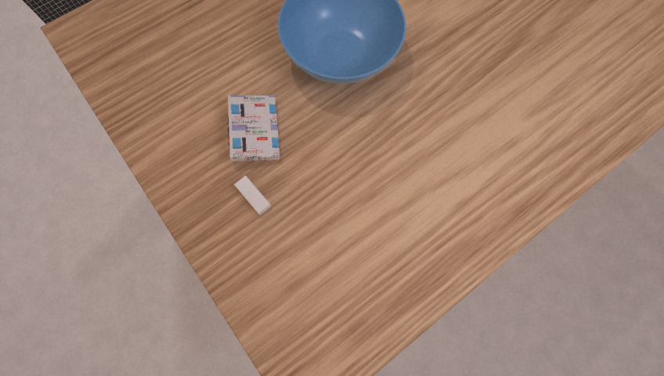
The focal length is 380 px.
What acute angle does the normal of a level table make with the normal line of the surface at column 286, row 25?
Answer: ~65 deg
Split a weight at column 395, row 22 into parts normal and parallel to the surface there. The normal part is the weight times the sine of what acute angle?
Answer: ~23 deg
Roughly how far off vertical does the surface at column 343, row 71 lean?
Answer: ~81 deg
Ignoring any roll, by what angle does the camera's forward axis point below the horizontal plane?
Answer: ~72 deg
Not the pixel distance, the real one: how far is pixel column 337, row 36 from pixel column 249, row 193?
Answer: ~30.5 cm
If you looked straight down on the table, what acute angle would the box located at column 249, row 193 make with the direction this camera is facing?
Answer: ~44 deg
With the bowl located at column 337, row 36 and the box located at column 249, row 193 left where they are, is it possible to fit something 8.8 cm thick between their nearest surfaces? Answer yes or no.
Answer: yes
